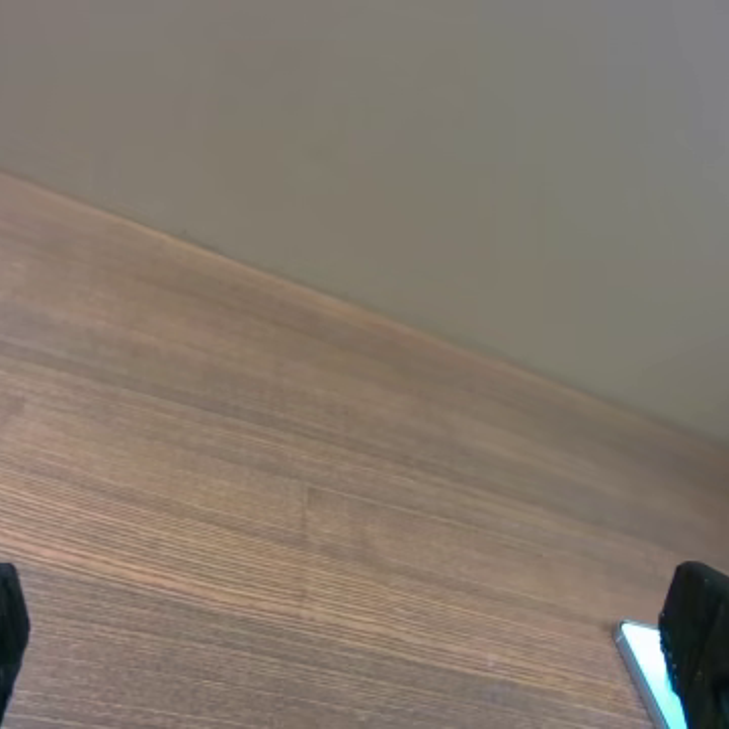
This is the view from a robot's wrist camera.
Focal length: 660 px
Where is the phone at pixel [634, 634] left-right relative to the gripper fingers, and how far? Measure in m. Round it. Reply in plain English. Centering the tool tip on the phone at pixel [634, 634] calls for a sideways translation of 0.17 m right.
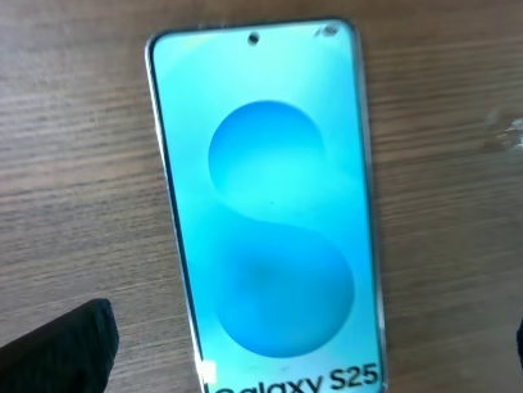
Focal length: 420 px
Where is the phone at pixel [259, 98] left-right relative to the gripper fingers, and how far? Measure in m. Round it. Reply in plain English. Centering the tool tip on the phone at pixel [259, 98] calls for a sideways translation of 0.02 m left.
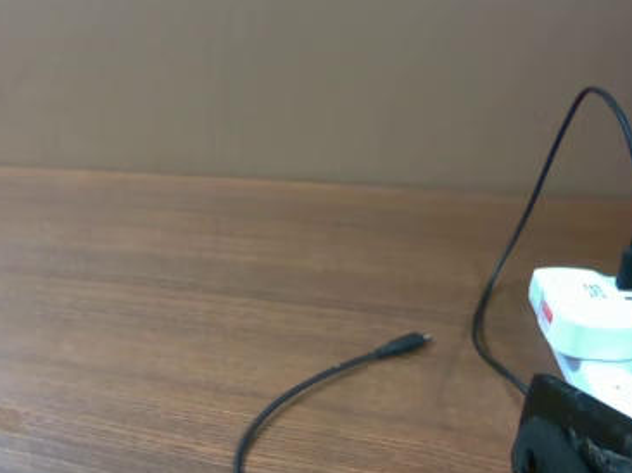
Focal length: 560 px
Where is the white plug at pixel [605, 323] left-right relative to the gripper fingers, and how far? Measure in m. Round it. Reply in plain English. Centering the tool tip on the white plug at pixel [605, 323] calls for a sideways translation of 0.20 m right.
